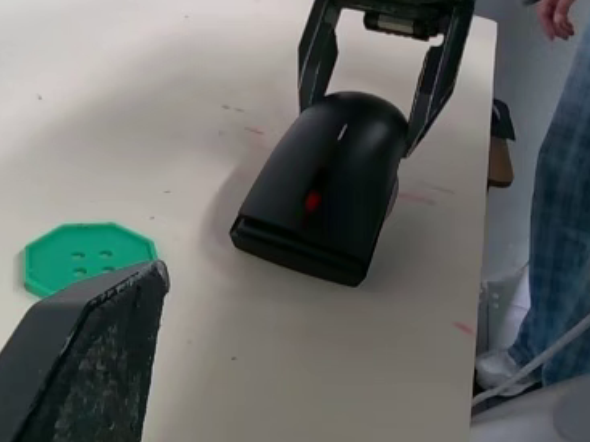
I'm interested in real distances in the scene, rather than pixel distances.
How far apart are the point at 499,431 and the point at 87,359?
398mm

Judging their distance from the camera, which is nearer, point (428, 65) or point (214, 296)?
point (214, 296)

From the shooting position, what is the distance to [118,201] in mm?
270

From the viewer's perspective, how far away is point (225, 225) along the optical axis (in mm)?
271

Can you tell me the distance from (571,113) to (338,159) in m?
0.783

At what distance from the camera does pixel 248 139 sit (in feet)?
1.125

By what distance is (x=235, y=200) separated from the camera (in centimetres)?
29.1

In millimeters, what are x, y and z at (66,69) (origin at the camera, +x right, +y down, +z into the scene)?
(-133, -88, 374)

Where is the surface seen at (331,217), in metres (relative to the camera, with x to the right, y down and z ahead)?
(0.015, -0.001, 0.251)

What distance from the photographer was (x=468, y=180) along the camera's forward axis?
35.3cm

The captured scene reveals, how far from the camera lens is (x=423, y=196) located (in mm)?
327

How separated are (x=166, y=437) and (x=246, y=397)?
0.028 m

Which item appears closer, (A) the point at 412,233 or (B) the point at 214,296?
(B) the point at 214,296

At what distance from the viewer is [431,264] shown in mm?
277

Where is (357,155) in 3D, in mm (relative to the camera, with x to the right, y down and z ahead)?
(28, -29, 277)

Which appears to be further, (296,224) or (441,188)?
(441,188)

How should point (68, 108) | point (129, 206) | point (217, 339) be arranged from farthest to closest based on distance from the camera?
1. point (68, 108)
2. point (129, 206)
3. point (217, 339)

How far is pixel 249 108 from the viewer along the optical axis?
14.84 inches

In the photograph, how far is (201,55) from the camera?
1.424 feet

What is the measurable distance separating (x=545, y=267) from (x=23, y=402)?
3.465ft

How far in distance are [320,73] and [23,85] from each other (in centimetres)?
16.0

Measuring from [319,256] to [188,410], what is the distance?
0.266ft

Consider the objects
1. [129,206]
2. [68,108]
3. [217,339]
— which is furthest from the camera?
[68,108]
